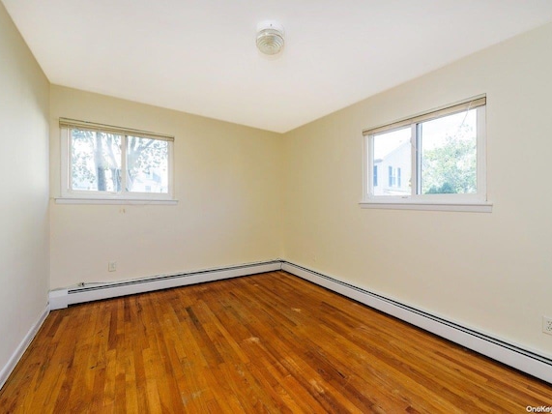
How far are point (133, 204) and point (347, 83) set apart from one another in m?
2.80

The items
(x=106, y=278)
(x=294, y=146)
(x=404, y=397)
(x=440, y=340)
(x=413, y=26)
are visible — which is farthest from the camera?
(x=294, y=146)

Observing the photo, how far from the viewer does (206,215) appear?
3532 mm

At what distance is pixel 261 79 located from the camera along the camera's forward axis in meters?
2.45

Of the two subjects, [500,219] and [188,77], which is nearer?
[500,219]

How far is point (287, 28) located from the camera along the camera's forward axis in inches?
68.6

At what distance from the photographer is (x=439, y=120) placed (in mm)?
2309

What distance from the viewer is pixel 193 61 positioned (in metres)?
2.13

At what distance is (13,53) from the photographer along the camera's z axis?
5.43 feet

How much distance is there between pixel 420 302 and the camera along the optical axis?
2.35m

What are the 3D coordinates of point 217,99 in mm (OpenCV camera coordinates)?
(-694, -1278, 2883)

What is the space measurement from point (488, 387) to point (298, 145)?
3.30m

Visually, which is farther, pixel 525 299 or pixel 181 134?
pixel 181 134

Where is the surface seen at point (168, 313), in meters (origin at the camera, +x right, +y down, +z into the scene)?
(-1.11, 1.10, 2.48)

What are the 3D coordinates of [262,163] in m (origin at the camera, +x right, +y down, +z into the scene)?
(-0.23, -0.72, 4.09)

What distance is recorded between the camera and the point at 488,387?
1571mm

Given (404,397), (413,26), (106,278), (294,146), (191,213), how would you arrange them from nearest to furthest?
(404,397) < (413,26) < (106,278) < (191,213) < (294,146)

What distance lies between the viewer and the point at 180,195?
3.30 meters

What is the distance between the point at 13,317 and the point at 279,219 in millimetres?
3310

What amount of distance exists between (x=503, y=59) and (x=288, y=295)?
114 inches

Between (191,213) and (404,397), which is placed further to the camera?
(191,213)

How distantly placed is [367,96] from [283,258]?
2.72 meters

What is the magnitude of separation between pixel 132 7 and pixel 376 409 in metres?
2.82
